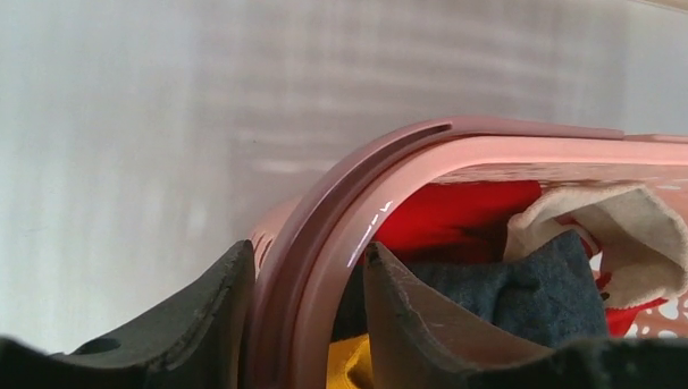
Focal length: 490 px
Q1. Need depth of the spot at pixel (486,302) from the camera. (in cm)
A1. 19.1 cm

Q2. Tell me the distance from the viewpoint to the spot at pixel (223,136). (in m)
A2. 0.269 m

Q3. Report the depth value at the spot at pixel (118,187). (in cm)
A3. 24.7 cm

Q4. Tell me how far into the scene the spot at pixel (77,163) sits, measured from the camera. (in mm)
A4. 239 mm

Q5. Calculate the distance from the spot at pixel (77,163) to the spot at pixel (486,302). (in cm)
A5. 20.4 cm

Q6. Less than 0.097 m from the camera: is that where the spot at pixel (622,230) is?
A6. No

